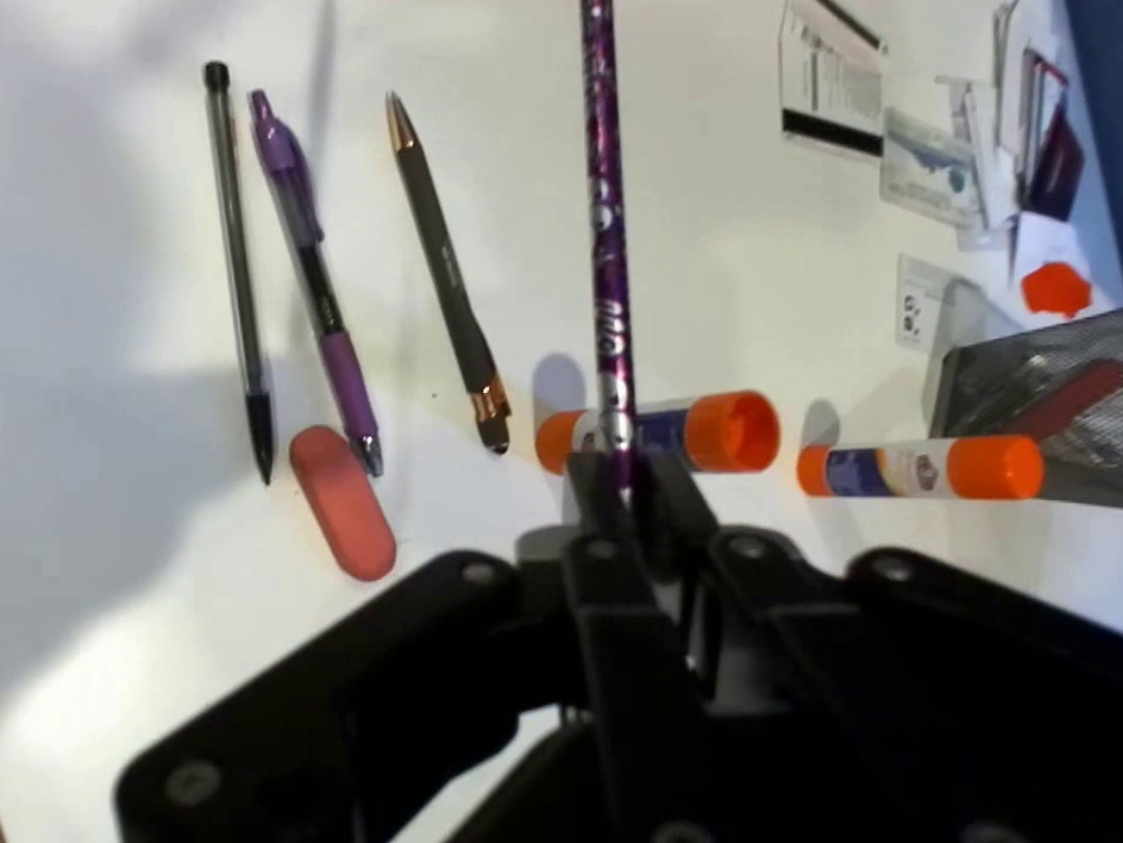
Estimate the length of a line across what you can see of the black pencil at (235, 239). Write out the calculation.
Actual size ≈ 14.7 cm
Edge pixels: (213, 61), (267, 484)
Apparent size = √((267 − 213)² + (484 − 61)²) = 426 px
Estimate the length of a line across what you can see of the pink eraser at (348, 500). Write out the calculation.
Actual size ≈ 2.2 cm
Edge pixels: (314, 517), (372, 489)
Apparent size = √((372 − 314)² + (517 − 489)²) = 64 px
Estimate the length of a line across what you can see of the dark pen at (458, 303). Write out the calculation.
Actual size ≈ 14.7 cm
Edge pixels: (393, 93), (504, 453)
Apparent size = √((504 − 393)² + (453 − 93)²) = 377 px
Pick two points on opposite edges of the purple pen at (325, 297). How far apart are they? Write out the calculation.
Actual size ≈ 14.3 cm
Edge pixels: (261, 90), (381, 474)
Apparent size = √((381 − 261)² + (474 − 90)²) = 402 px
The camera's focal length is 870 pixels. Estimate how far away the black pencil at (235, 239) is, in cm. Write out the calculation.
Distance = focal length × actual size ÷ apparent size = 870 × 14.7 ÷ 426 = 30.0 cm
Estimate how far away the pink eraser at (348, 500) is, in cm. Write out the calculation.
Distance = focal length × actual size ÷ apparent size = 870 × 2.2 ÷ 64 = 29.9 cm
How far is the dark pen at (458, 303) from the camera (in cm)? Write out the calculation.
Distance = focal length × actual size ÷ apparent size = 870 × 14.7 ÷ 377 = 33.9 cm
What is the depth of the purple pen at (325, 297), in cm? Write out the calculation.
Distance = focal length × actual size ÷ apparent size = 870 × 14.3 ÷ 402 = 30.9 cm
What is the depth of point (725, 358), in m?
0.428
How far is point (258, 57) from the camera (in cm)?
31.5
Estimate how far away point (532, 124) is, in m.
0.376
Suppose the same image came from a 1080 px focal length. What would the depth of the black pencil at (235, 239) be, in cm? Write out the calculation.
Distance = focal length × actual size ÷ apparent size = 1080 × 14.7 ÷ 426 = 37.3 cm
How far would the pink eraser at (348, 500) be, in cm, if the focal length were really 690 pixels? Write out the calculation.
Distance = focal length × actual size ÷ apparent size = 690 × 2.2 ÷ 64 = 23.7 cm
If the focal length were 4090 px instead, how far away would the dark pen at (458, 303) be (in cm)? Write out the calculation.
Distance = focal length × actual size ÷ apparent size = 4090 × 14.7 ÷ 377 = 159.5 cm
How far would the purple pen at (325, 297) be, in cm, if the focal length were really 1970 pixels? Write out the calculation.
Distance = focal length × actual size ÷ apparent size = 1970 × 14.3 ÷ 402 = 70.1 cm
